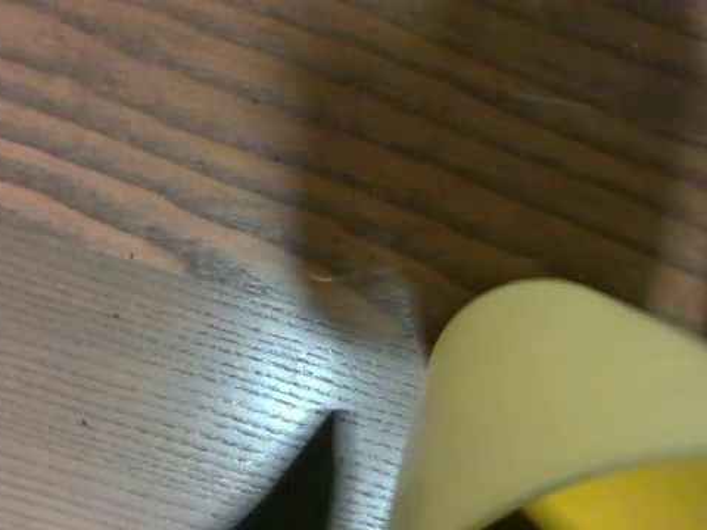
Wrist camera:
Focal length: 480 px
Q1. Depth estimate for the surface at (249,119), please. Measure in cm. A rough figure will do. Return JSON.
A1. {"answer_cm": 12}

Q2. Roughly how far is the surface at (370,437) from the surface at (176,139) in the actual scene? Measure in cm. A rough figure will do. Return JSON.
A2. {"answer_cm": 10}

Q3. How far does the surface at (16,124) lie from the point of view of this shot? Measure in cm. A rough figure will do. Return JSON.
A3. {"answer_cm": 13}

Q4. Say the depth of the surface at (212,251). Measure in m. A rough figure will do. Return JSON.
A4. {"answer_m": 0.13}

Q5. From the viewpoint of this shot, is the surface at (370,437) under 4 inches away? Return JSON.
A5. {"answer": false}

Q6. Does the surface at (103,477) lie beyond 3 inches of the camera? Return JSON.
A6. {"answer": true}

